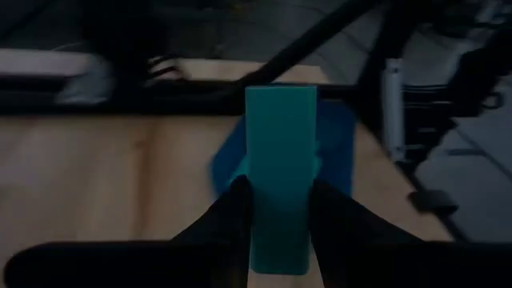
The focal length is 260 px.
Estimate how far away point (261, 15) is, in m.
3.324
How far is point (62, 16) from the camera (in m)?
2.497
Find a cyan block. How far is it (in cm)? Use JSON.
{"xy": [280, 176], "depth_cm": 9.5}
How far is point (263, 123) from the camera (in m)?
0.092
